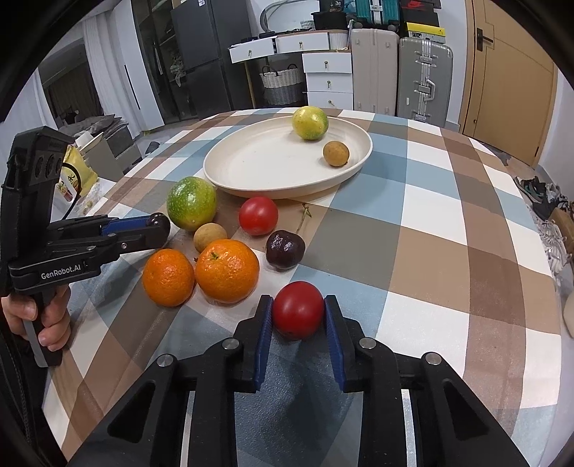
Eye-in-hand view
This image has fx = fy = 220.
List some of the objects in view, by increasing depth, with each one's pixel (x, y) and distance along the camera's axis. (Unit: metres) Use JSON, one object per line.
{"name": "green citrus fruit", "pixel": [192, 202], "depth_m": 0.160}
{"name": "green citrus fruit", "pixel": [309, 123], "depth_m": 0.243}
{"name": "white oval plate", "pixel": [267, 157], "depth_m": 0.257}
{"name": "white drawer cabinet", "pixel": [340, 82], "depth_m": 1.156}
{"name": "white drawer cabinet", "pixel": [341, 101], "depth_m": 1.271}
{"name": "woven basket", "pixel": [273, 79], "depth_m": 1.282}

